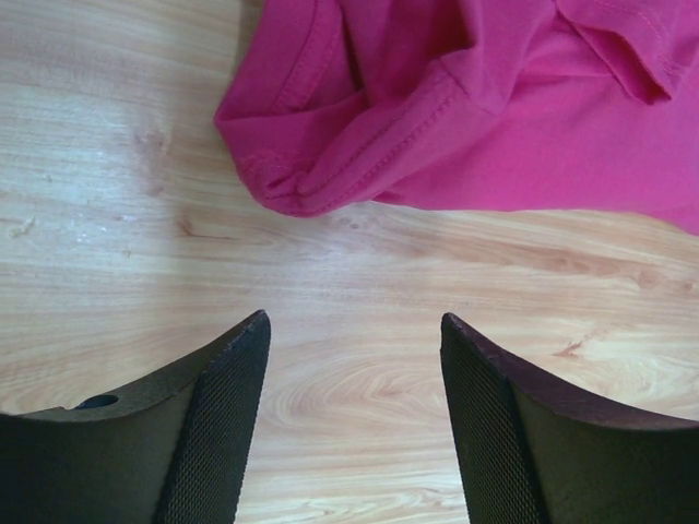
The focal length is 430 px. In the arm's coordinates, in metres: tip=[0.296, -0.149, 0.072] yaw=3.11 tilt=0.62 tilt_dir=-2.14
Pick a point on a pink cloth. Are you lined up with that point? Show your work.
Pink cloth: pixel (428, 104)
Going straight down, the gripper lands at: (309, 266)
Gap right in the image ~ 0.028 m
Gap up in the image ~ 0.072 m
Image right, in the arm's axes = (cos(yaw), sin(yaw)) = (cos(3.11), sin(3.11)) = (-1.000, 0.032)
Image up, in the arm's axes = (-sin(yaw), cos(yaw)) = (-0.032, -1.000)
Move = gap right * image right + gap up * image up = 0.028 * (-1.000, 0.032) + 0.072 * (-0.032, -1.000) = (-0.030, -0.071) m
New position = tip + move = (0.296, -0.149) + (-0.030, -0.071) = (0.266, -0.220) m
Distance to move = sqrt((-0.030)**2 + (-0.071)**2) = 0.077 m
Lined up (within 0.02 m)? 0.077 >= 0.02, so no
